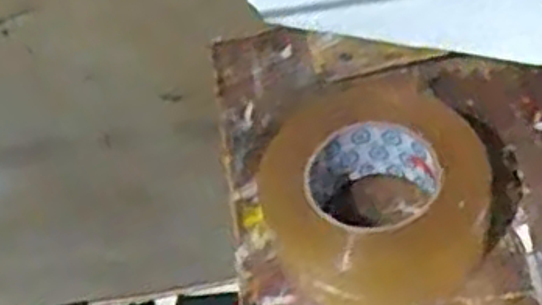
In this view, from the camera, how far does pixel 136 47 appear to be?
1018 mm

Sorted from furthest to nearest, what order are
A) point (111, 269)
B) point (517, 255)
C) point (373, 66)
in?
point (111, 269)
point (373, 66)
point (517, 255)

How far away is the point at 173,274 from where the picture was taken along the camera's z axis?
1323 mm

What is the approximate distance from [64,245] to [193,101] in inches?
11.81

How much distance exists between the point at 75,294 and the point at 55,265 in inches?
3.30

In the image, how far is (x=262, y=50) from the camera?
0.720 m

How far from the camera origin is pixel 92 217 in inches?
47.21

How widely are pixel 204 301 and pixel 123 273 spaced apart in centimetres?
12.0

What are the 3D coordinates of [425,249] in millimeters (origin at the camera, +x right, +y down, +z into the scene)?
(86, 54, 532)

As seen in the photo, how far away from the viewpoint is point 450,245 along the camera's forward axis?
53.0cm

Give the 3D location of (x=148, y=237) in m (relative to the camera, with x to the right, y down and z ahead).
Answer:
(-0.153, 0.108, 1.238)

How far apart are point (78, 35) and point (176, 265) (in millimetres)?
405

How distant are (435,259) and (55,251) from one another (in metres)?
0.818

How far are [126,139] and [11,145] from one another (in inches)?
4.98

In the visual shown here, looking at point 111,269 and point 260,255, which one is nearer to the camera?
point 260,255

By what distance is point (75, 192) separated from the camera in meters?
1.167

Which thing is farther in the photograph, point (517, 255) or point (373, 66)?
point (373, 66)

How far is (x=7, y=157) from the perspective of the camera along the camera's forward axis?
1.129 metres

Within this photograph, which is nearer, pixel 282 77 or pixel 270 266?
pixel 270 266

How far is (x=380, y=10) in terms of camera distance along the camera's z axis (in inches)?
28.15

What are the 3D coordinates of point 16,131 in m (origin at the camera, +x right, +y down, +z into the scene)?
(-0.279, -0.023, 1.102)

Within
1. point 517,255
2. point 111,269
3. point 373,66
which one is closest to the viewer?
point 517,255

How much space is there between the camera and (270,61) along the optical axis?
70.9 cm
